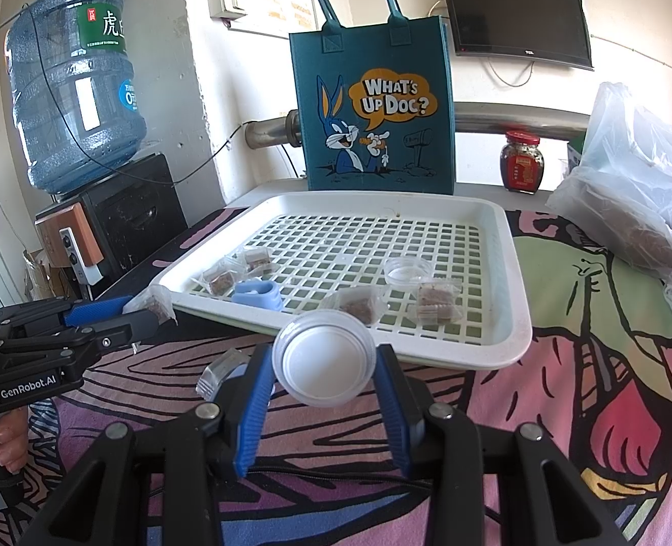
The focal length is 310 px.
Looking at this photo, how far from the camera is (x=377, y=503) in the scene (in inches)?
4.84

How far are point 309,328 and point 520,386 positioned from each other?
144mm

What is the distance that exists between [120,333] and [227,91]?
57.3 centimetres

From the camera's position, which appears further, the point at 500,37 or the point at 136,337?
the point at 500,37

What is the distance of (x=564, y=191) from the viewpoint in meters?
0.33

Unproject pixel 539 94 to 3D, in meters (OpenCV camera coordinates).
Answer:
(1.025, -0.882, 1.124)

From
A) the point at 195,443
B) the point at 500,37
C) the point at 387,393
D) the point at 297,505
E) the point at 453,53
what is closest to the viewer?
the point at 195,443

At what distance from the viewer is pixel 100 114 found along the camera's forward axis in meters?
0.37

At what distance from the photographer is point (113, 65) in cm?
33.7

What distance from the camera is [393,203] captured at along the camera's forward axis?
1.233ft

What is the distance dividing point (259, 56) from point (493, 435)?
816mm

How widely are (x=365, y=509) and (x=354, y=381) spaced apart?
0.245 ft

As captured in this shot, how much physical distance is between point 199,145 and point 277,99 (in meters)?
0.29

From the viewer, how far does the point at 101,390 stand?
7.62 inches

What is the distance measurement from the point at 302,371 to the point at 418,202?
0.974 ft

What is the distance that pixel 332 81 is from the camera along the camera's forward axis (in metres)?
0.45

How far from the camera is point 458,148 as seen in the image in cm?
141.7

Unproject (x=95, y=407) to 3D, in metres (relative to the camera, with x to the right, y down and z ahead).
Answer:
(-0.192, 0.109, 0.178)

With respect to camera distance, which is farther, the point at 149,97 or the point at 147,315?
the point at 149,97

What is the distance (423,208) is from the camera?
36.2 cm

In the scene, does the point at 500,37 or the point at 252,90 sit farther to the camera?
the point at 500,37

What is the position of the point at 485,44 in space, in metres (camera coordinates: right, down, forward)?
(0.703, -1.048, 1.033)

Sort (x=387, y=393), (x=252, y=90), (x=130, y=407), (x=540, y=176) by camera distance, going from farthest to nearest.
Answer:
(x=252, y=90), (x=540, y=176), (x=130, y=407), (x=387, y=393)
